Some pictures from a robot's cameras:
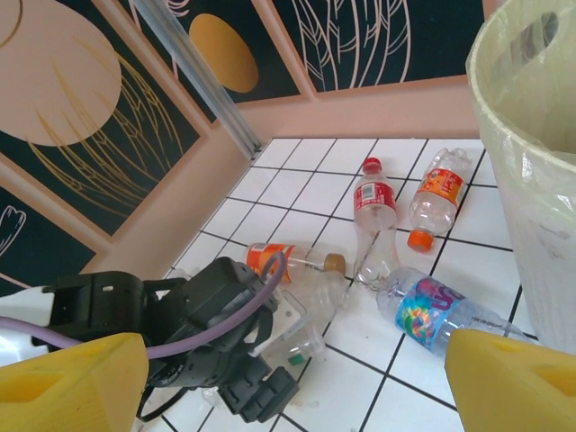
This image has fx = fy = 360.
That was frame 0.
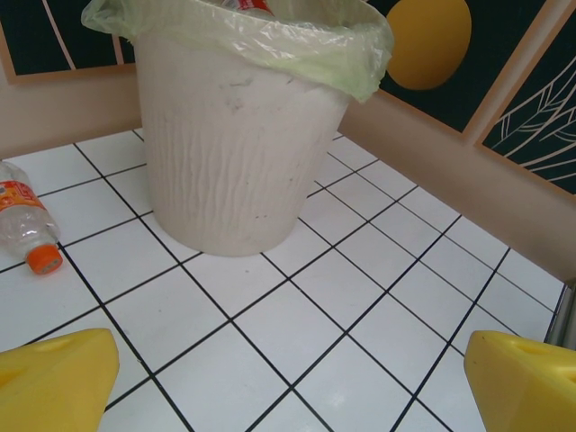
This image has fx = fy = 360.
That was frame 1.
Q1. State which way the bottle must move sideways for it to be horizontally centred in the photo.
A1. Right.

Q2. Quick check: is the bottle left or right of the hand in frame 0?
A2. Right.

